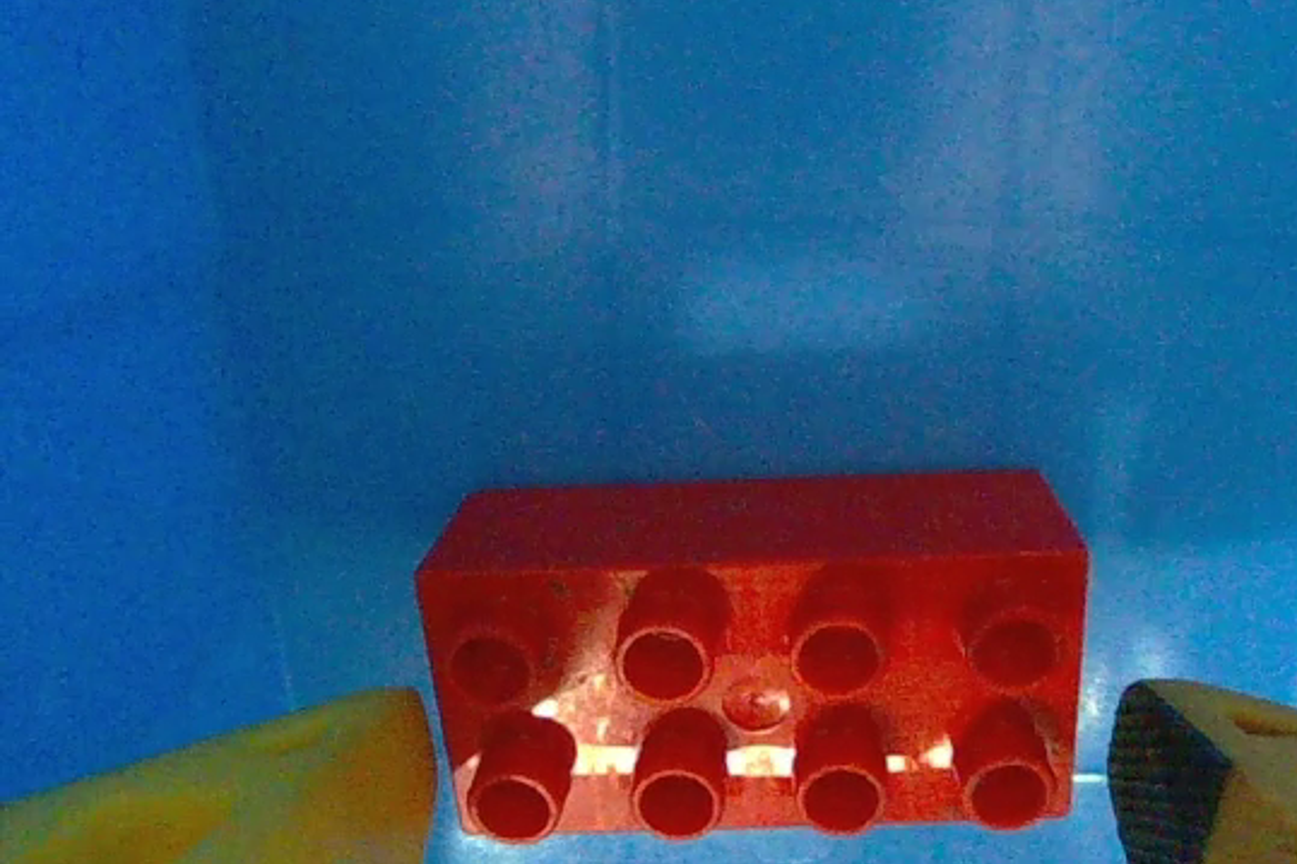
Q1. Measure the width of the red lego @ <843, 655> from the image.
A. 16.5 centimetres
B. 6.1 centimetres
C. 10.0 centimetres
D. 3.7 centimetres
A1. D

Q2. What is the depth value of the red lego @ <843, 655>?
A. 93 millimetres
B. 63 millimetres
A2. A

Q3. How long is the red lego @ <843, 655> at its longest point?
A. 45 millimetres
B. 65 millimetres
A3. B

